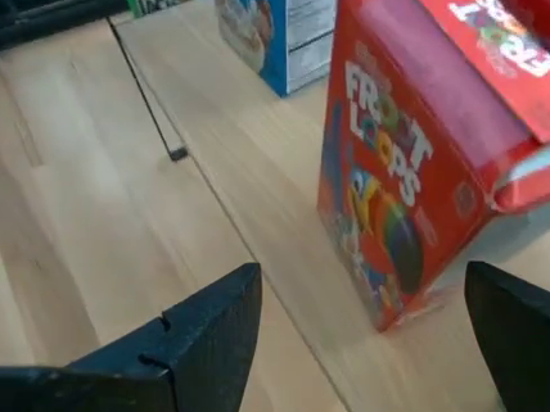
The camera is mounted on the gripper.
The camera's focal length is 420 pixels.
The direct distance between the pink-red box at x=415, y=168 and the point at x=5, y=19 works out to 21.7 in.
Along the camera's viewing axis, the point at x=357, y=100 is 4.9 in out.
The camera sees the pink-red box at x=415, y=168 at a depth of 4.2 in.
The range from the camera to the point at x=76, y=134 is 17.2 in.
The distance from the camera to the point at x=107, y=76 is 18.7 in.
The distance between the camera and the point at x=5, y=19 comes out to 19.7 in.
